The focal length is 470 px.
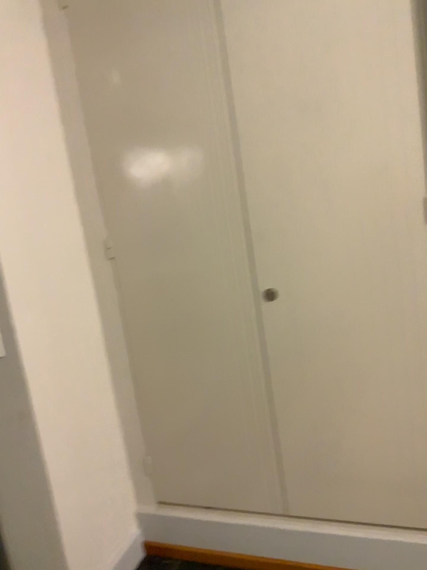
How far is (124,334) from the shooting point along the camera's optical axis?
199cm

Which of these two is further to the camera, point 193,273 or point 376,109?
point 193,273

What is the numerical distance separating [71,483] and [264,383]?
31.0 inches

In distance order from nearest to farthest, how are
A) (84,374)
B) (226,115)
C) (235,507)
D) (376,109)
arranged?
(376,109) → (226,115) → (84,374) → (235,507)

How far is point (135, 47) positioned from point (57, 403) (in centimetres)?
131

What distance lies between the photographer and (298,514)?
186 centimetres

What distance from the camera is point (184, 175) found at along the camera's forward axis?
1748 millimetres

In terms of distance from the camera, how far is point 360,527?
177 centimetres

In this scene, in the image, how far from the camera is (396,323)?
1574 millimetres

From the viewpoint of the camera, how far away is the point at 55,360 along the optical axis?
1.67 m

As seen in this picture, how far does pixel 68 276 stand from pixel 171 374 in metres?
0.57

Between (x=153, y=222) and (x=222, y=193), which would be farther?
(x=153, y=222)

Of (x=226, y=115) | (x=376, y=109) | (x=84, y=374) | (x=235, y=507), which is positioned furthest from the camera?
(x=235, y=507)

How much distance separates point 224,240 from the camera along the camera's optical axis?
174 centimetres

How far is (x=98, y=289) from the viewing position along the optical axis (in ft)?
6.35

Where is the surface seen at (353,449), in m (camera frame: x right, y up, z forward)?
(0.51, -0.62, 1.72)

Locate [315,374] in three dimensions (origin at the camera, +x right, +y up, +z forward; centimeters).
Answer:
(38, -35, 171)

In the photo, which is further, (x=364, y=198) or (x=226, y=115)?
(x=226, y=115)

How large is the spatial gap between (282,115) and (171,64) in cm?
45

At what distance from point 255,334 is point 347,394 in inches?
15.3

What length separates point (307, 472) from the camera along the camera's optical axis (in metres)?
1.81

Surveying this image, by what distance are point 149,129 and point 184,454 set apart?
133 cm

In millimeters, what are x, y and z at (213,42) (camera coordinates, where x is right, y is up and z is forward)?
(4, 805, 1610)
